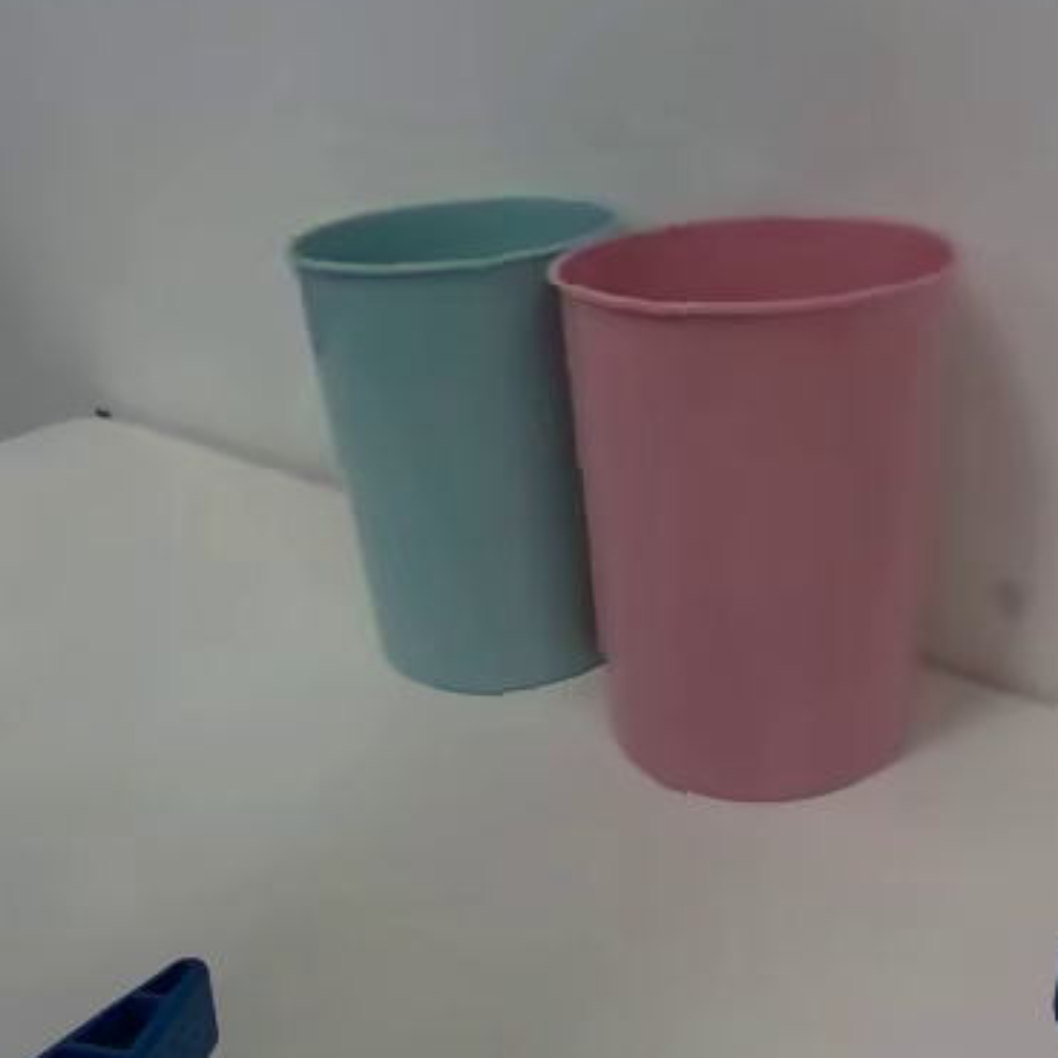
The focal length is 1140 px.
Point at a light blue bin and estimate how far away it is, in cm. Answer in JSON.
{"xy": [470, 455], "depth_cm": 52.7}
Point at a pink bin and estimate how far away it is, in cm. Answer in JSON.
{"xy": [766, 513], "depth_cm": 43.5}
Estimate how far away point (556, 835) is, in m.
0.498
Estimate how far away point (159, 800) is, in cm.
53.8
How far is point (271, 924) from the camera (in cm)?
46.1
